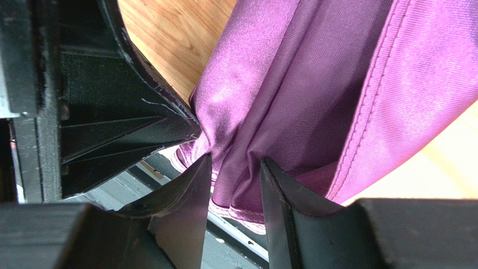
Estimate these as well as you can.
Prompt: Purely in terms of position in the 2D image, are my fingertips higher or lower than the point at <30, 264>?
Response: higher

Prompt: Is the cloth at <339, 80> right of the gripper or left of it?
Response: right

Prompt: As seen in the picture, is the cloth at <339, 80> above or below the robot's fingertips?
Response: above

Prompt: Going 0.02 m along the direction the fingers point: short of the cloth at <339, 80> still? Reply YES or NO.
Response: NO

